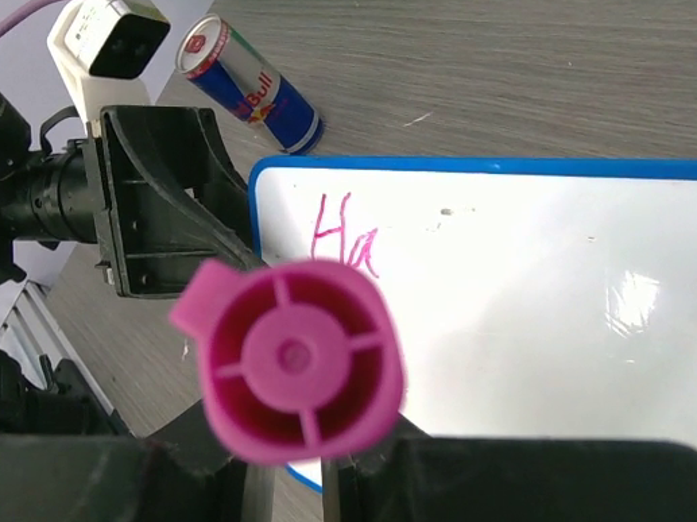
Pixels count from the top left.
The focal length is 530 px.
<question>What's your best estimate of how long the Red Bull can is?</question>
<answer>138 mm.</answer>
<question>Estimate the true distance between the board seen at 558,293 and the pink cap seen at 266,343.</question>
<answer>166 mm.</answer>
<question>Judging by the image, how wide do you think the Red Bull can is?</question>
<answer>50 mm.</answer>
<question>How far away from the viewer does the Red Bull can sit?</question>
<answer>390 mm.</answer>
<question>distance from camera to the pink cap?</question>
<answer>62 mm.</answer>
